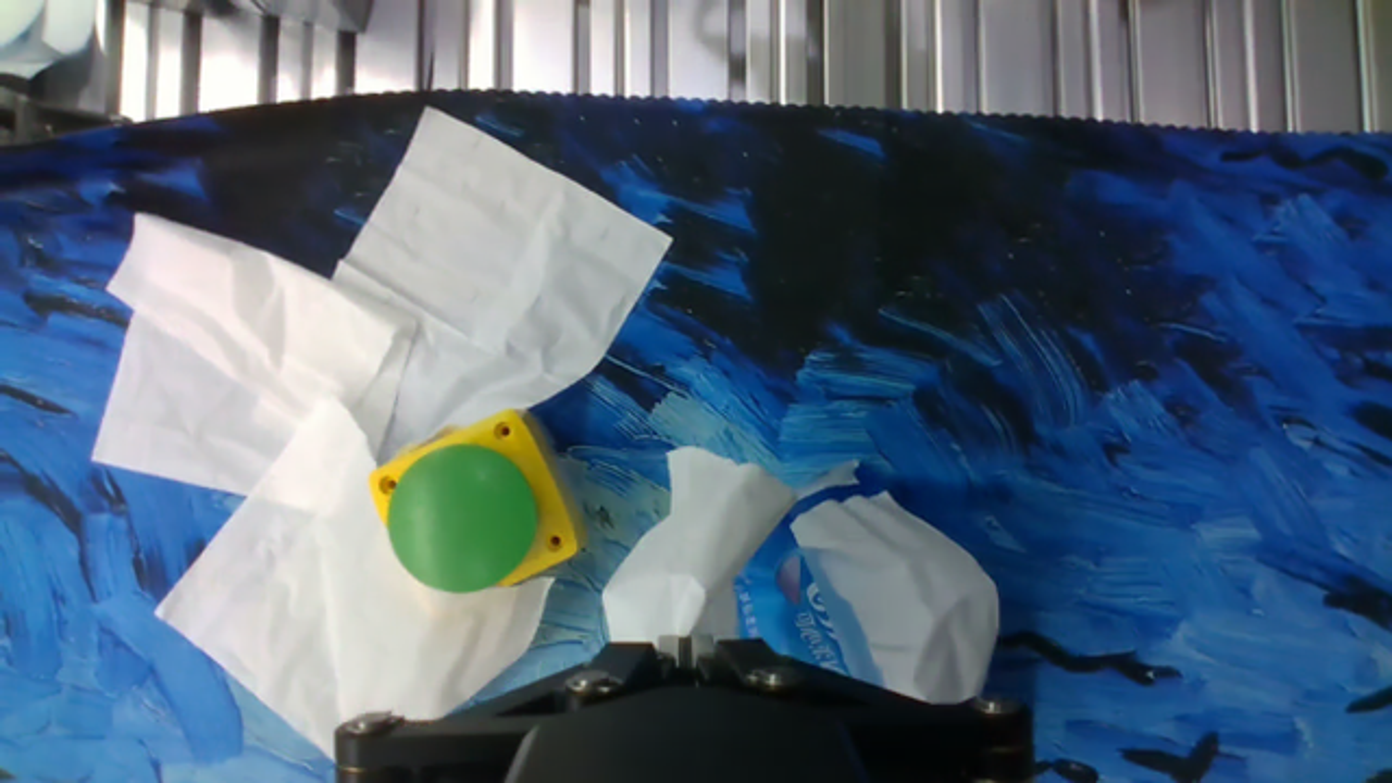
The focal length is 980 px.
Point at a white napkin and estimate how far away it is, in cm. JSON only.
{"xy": [296, 601], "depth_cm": 47.1}
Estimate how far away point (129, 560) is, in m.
0.476
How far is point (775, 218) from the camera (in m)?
0.488
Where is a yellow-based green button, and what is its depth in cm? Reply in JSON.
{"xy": [462, 518], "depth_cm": 39.1}
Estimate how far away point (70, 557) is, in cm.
47.5
